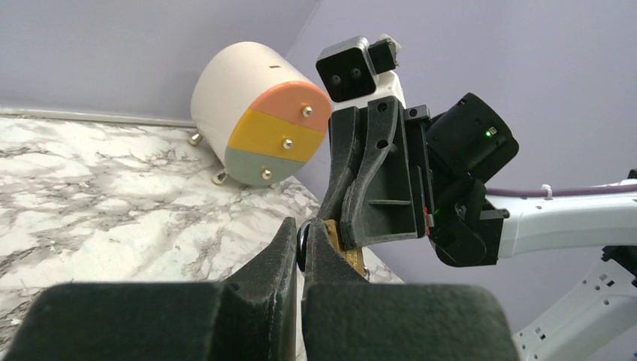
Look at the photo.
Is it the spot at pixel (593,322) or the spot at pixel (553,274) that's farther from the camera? The spot at pixel (553,274) sits farther back.
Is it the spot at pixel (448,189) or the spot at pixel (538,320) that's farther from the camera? The spot at pixel (538,320) sits farther back.
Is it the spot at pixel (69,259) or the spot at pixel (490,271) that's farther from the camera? The spot at pixel (490,271) sits farther back.
